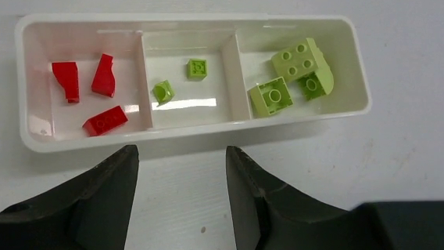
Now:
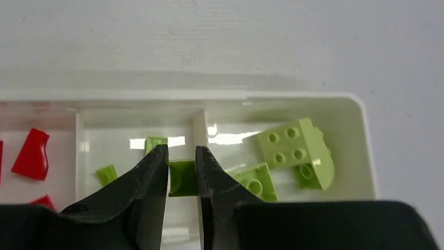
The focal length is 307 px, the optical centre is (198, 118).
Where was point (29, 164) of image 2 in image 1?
[103, 82]
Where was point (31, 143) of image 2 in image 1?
[103, 66]
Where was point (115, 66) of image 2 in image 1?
[155, 9]
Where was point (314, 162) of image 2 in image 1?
[319, 72]
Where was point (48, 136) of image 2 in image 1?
[111, 64]
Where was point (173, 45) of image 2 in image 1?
out of view
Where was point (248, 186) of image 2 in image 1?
[270, 94]
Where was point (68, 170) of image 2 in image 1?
[129, 90]
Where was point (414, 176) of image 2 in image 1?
[393, 91]
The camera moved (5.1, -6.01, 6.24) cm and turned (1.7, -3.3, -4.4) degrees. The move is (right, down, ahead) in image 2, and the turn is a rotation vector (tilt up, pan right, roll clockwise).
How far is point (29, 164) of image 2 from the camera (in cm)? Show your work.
Match in image 1: (103, 82)
Lens distortion: small
Corrected for the turn = (103, 82) rotated by (-1.7, 3.3, 4.4) degrees = (125, 85)
Shift in x = 125 - 29 = 96 px
Pixels from centre = 125 - 198 = -73 px
Depth = (focal length * move right - pixels from centre * move ahead) / shift = (307 * 5.1 - (-73) * 6.24) / 96 = (1565.7 - (-455.52)) / 96 = 2021.22 / 96 = 21.1 cm
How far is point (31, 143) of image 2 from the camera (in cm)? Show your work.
Match in image 1: (103, 66)
Lens distortion: small
Corrected for the turn = (103, 66) rotated by (-1.7, 3.3, 4.4) degrees = (126, 70)
Shift in x = 126 - 31 = 95 px
Pixels from centre = 126 - 198 = -72 px
Depth = (focal length * move right - pixels from centre * move ahead) / shift = (307 * 5.1 - (-72) * 6.24) / 95 = (1565.7 - (-449.28)) / 95 = 2014.98 / 95 = 21.2 cm
